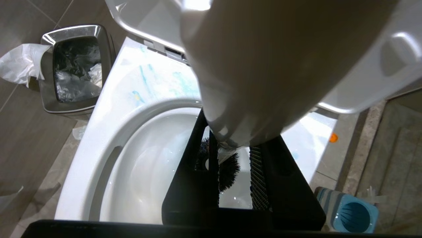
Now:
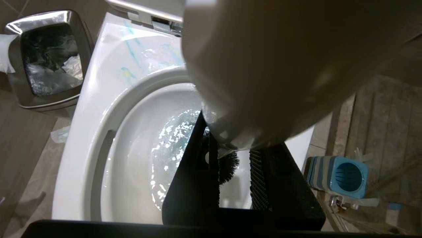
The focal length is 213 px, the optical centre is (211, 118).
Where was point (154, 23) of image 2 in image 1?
[167, 52]
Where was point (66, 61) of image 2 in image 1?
[92, 67]
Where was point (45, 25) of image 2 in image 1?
[76, 37]
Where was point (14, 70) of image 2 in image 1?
[43, 78]
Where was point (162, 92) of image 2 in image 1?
[170, 113]
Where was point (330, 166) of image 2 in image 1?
[337, 203]
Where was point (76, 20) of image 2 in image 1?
[103, 34]
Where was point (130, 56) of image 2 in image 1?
[142, 80]
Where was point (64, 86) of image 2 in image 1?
[85, 93]
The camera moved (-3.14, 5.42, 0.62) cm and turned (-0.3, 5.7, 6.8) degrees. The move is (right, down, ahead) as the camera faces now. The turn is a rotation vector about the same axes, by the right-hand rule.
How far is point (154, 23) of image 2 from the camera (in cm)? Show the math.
Same point in image 1: (167, 52)
Lens distortion: small
With the camera's turn undone = (167, 52) rotated by (0.3, -5.7, -6.8) degrees = (136, 56)
Shift in y = 56 - 23 = 33 px
Pixels from centre = 56 - 118 = -62 px
Depth = (focal length * move down - pixels from centre * move ahead) / shift = (213 * 5.42 - (-62) * 0.62) / 33 = (1154.46 - (-38.44)) / 33 = 1192.9 / 33 = 36.1 cm
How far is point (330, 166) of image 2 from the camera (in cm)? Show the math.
Same point in image 1: (337, 203)
Lens distortion: small
With the camera's turn undone = (337, 203) rotated by (0.3, -5.7, -6.8) degrees = (318, 184)
Shift in y = 184 - 166 = 18 px
Pixels from centre = 184 - 118 = 66 px
Depth = (focal length * move down - pixels from centre * move ahead) / shift = (213 * 5.42 - 66 * 0.62) / 18 = (1154.46 - 40.92) / 18 = 1113.54 / 18 = 61.9 cm
